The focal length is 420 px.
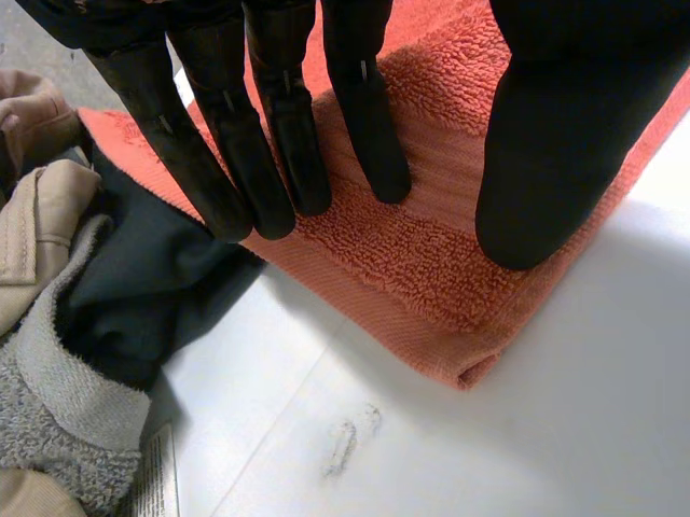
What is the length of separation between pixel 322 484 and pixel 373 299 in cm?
5.5

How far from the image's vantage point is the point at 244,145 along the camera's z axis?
11.1cm

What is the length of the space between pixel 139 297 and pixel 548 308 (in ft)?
0.51

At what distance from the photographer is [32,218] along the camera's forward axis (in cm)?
16.3

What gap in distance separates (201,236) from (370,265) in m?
0.09

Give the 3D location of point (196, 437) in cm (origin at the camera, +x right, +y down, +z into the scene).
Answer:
(-5.9, 6.9, 16.5)

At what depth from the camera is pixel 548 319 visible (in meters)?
0.10

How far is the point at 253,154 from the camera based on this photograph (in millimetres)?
112

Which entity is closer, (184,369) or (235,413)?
(235,413)

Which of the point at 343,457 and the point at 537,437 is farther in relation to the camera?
the point at 343,457

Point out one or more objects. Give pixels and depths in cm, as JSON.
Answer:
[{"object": "dark garment", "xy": [162, 290], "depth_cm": 18.1}]

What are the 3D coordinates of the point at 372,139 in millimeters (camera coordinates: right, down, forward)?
(8, -37, 128)

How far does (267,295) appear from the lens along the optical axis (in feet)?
0.60

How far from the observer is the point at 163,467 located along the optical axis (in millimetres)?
167

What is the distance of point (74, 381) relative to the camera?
0.449 feet

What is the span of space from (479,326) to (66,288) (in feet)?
0.49

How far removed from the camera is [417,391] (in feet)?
0.39
